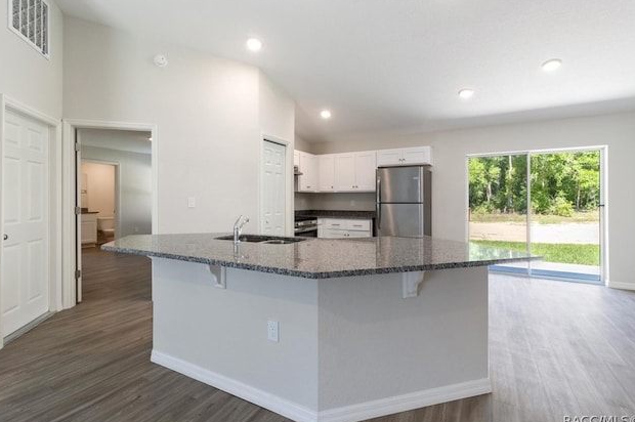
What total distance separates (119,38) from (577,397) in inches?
194

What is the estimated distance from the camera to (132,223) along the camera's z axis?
8.37m

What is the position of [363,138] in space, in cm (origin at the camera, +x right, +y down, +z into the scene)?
(82, -129, 601)

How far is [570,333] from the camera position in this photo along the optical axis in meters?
2.88

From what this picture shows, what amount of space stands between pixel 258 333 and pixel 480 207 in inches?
176

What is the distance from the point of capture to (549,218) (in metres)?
4.86

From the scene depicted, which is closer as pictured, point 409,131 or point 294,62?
point 294,62

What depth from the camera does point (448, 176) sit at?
533cm

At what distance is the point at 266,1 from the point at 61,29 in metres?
2.19

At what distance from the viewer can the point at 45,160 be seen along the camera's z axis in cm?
324

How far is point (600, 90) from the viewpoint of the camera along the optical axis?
12.6 ft

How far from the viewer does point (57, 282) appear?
11.1 ft

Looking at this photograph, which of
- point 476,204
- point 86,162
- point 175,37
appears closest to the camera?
point 175,37

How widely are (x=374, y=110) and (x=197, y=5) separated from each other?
2.69m

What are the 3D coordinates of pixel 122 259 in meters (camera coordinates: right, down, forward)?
(-3.65, 0.91, 6.25)

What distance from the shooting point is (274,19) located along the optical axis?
3.19 meters

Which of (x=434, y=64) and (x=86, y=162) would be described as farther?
(x=86, y=162)

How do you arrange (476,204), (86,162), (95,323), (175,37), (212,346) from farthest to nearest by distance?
(86,162) > (476,204) > (175,37) > (95,323) > (212,346)

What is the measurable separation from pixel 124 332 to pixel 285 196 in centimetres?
253

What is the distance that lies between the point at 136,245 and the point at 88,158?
648 centimetres

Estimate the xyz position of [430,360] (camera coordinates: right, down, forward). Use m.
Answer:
(0.64, 0.84, 1.88)

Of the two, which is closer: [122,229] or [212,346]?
[212,346]

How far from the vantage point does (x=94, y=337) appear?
2756mm
